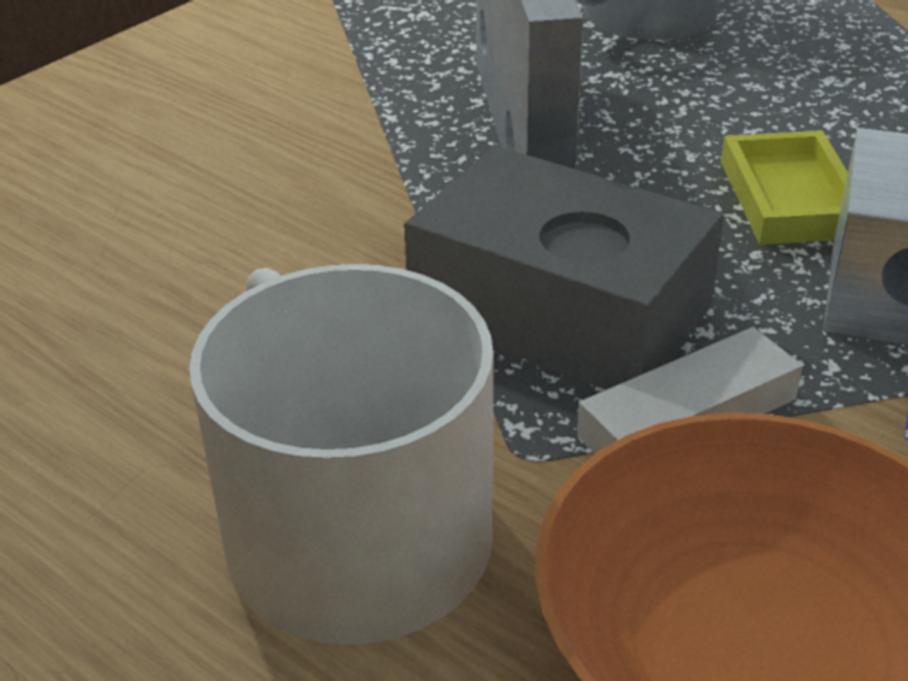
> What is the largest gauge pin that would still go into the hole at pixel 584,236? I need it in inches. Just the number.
1.4
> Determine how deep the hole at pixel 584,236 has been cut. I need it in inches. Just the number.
0.2
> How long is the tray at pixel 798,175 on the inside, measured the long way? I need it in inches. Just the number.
2.4
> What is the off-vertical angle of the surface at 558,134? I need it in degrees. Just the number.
0
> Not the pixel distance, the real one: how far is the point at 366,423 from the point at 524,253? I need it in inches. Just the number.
3.5
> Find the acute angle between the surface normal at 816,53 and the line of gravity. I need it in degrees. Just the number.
0
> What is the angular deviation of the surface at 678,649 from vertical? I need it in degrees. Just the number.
90
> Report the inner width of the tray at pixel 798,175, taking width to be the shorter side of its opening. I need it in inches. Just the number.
1.5
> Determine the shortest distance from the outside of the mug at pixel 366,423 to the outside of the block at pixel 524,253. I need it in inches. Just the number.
2.5
